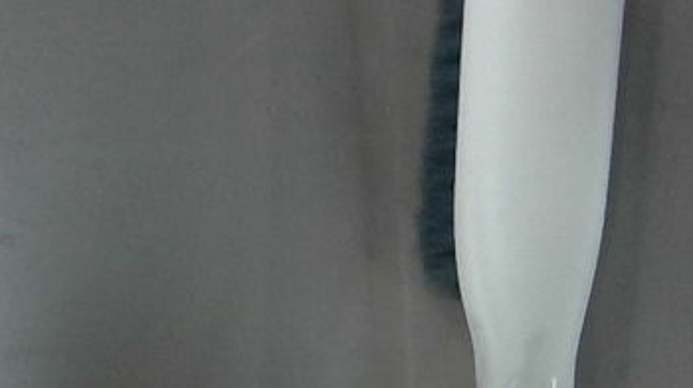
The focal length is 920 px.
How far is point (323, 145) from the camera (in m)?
0.267
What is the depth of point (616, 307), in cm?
27.8
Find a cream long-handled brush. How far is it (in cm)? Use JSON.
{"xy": [543, 202], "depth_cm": 21.5}
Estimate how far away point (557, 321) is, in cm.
21.6
